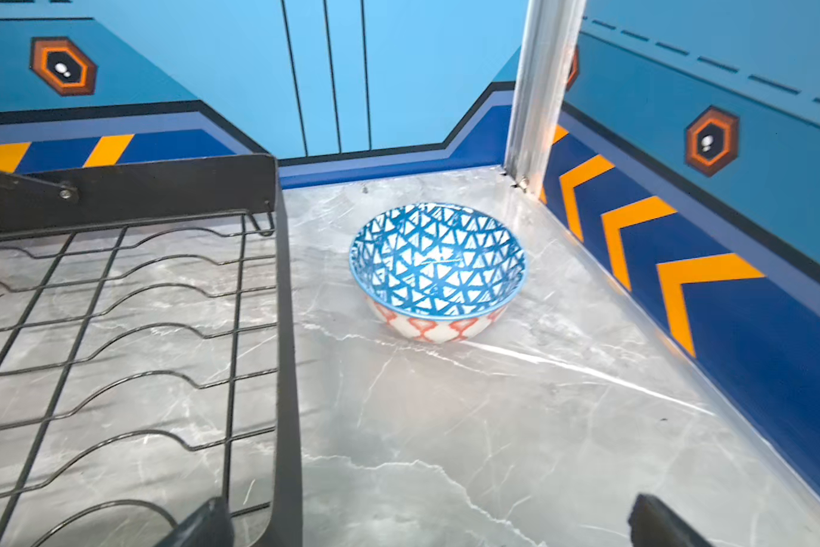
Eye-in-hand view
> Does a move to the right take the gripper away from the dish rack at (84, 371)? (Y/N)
Y
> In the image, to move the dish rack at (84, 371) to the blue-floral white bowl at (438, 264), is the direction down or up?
up
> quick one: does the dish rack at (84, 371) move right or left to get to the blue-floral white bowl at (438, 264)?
right
